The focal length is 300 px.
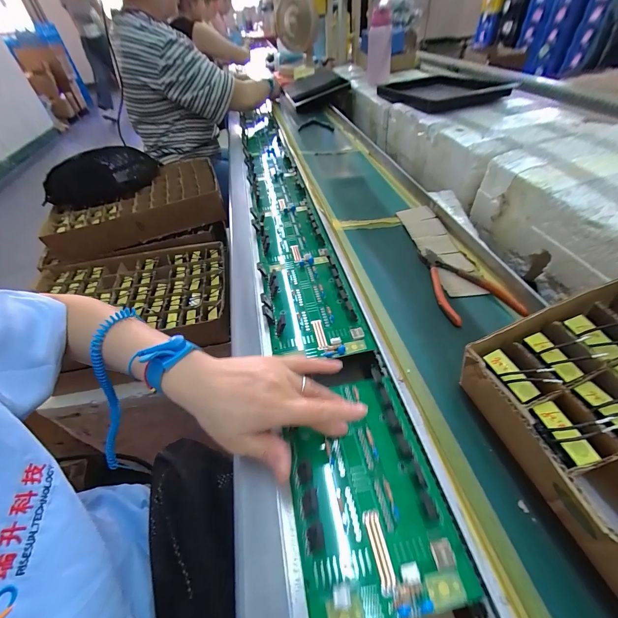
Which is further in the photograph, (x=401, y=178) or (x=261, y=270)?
(x=401, y=178)

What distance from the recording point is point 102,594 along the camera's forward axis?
0.626 ft

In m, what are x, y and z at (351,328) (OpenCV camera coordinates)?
(0.054, 0.025, 0.378)

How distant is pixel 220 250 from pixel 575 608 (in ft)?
2.34

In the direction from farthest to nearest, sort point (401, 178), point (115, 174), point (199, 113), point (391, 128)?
point (199, 113)
point (391, 128)
point (115, 174)
point (401, 178)

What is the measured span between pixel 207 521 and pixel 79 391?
1.520ft

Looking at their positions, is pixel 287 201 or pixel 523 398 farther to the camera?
pixel 287 201

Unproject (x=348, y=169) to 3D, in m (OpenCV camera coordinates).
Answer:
(0.097, -0.345, 0.735)

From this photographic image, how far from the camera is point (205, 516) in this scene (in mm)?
309

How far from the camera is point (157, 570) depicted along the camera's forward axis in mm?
296

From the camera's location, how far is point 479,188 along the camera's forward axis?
575 millimetres

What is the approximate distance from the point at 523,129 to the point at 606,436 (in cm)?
67.4

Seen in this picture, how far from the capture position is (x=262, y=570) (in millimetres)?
215

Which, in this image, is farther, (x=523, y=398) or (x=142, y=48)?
(x=142, y=48)

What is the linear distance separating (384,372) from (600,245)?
346mm

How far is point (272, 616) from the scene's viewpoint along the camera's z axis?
19.9cm

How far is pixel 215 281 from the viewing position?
62.2 cm

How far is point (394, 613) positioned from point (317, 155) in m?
0.87

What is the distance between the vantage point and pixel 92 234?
0.68 metres

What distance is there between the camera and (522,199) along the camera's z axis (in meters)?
0.49

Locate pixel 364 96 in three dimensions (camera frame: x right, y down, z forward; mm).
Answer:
(193, -737, 1025)

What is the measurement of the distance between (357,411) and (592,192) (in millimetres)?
480

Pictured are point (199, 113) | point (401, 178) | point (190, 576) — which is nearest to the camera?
point (190, 576)
